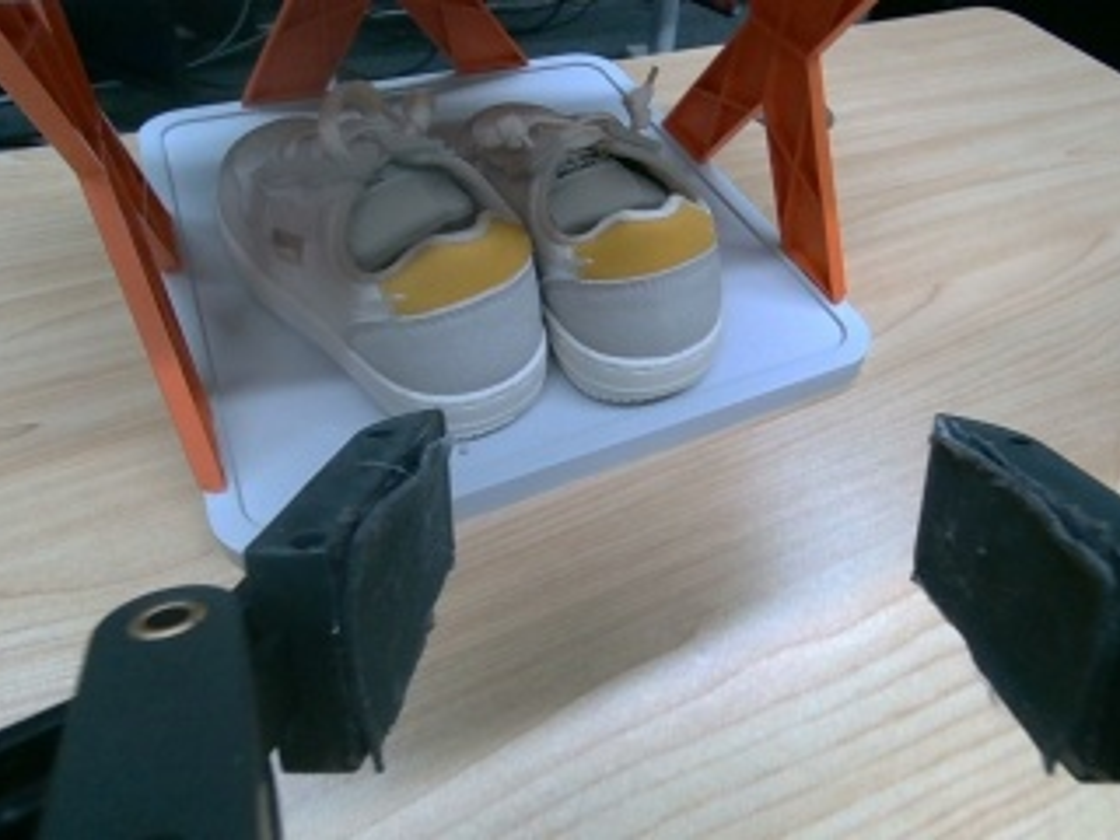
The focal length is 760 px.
If someone accidentally deleted half the image and the sneaker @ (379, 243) vanished, which half went, right or left? Answer in JSON.
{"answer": "left"}

Is it false that the sneaker sits left of the photo's centre? Answer in JSON.
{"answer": "no"}

